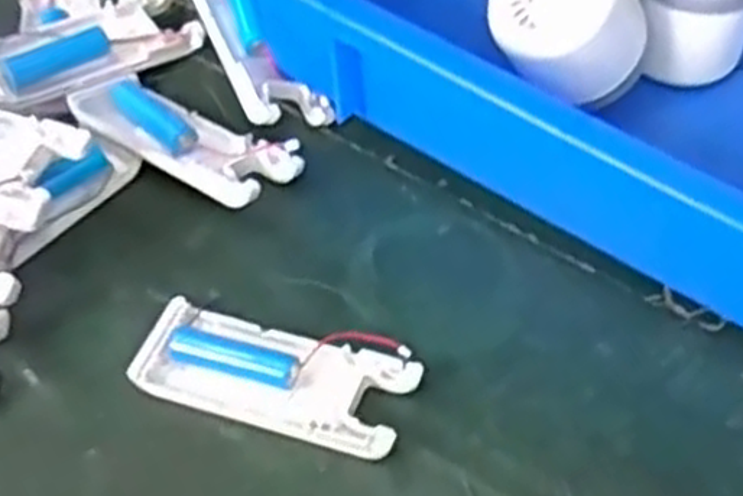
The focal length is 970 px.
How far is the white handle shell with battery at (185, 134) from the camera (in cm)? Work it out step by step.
Opposite edges: (68, 97), (292, 182)
Actual span ~ 10.7 cm
Apparent span = sqrt((292 - 68)**2 + (182 - 97)**2) = 240 px
Depth = focal length * actual span / apparent span = 970 * 10.7 / 240 = 43.2 cm
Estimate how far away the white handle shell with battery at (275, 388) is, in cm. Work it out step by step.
Opposite edges: (132, 358), (397, 437)
Actual span ~ 10.6 cm
Apparent span = sqrt((397 - 132)**2 + (437 - 358)**2) = 277 px
Depth = focal length * actual span / apparent span = 970 * 10.6 / 277 = 37.1 cm
